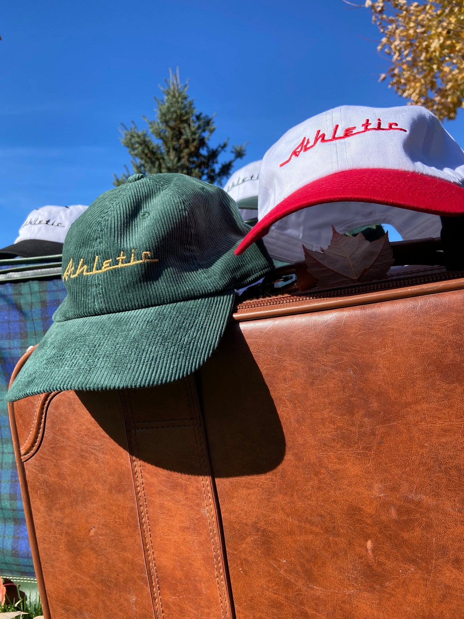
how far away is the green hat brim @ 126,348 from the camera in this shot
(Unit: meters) Roughly 0.446 metres
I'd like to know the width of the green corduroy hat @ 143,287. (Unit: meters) Roughly 0.155 metres
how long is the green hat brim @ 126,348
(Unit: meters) Roughly 0.176 metres
